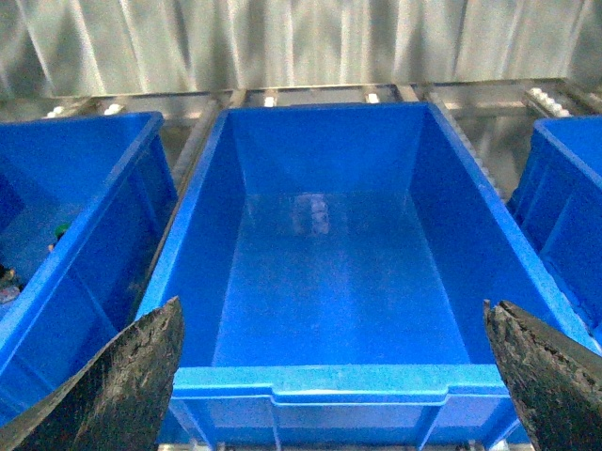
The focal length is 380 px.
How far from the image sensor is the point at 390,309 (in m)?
0.512

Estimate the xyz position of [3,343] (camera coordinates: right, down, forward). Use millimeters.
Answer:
(-230, 88, 287)

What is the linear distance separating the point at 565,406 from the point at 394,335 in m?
0.424

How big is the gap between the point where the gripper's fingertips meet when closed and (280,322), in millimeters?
417

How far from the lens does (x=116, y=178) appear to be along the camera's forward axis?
46.7 centimetres

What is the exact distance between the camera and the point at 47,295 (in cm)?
33.1

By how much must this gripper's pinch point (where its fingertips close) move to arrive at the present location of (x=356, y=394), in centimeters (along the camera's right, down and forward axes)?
(2.9, 8.6, 14.5)

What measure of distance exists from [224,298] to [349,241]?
225mm

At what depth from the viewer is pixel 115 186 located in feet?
1.497

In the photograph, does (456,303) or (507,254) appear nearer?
(507,254)

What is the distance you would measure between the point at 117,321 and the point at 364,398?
1.121ft

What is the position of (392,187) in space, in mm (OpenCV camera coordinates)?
(176, -83, 723)

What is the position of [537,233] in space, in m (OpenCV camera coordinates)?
(0.342, 0.005, 0.538)

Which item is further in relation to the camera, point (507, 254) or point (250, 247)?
point (250, 247)

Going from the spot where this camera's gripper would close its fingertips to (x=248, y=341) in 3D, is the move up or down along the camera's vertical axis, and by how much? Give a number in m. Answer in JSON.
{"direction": "down", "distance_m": 0.121}

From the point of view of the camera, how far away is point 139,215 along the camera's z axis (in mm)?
544

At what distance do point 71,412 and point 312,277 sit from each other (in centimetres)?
50.3

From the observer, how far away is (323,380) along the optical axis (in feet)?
0.833

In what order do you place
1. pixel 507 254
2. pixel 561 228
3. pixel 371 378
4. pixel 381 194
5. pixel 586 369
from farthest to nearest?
pixel 381 194, pixel 561 228, pixel 507 254, pixel 371 378, pixel 586 369

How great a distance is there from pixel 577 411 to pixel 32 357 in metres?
0.380

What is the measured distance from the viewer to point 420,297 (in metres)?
0.525

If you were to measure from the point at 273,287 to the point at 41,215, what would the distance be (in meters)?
0.505

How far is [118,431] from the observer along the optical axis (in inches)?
2.91

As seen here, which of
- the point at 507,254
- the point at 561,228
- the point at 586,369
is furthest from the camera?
the point at 561,228

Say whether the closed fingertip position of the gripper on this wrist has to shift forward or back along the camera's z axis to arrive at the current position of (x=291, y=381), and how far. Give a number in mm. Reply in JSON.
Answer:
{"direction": "forward", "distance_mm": 155}

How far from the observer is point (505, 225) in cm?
37.0

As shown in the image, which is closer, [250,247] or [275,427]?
[275,427]
